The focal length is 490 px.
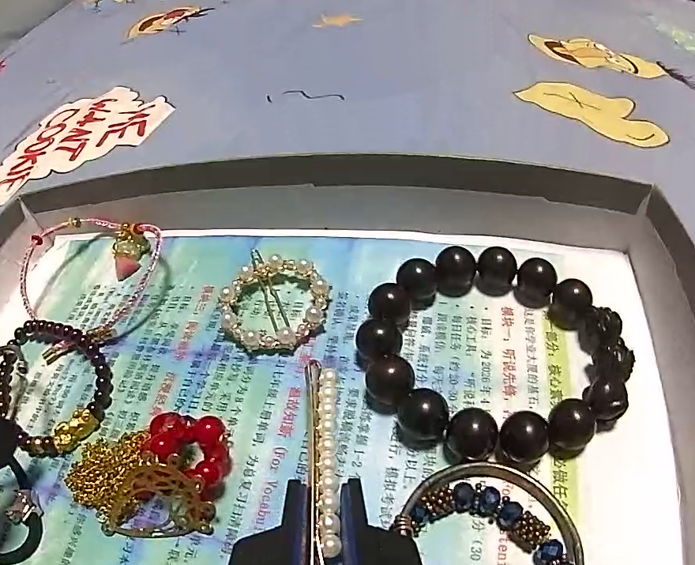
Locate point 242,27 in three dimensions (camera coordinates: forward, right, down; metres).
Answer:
(0.451, -0.103, -0.272)

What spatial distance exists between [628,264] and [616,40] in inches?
14.60

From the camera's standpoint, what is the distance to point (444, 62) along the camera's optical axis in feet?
1.092

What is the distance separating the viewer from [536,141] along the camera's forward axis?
9.63 inches

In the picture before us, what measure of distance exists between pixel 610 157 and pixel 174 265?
228 mm

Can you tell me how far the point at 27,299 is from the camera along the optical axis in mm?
191

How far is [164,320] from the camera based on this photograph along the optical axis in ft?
0.577

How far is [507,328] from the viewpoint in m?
0.155

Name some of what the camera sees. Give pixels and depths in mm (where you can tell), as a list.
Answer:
- black bead bracelet (492, 352)
- pearl ring brooch (275, 308)
- blue bead bangle (515, 529)
- pearl hair pin (324, 454): 129 mm
- pink cord bracelet (97, 276)

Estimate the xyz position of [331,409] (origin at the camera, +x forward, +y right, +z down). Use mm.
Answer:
(139, -5, 37)

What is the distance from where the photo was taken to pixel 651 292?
153mm

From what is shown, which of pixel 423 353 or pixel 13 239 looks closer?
pixel 423 353

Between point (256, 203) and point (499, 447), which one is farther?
point (256, 203)

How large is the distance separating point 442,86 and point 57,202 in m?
0.239

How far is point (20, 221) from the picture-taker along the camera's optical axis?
0.696 feet

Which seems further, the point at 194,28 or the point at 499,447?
the point at 194,28

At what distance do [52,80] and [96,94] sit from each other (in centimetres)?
13.9

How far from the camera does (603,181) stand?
0.162 m
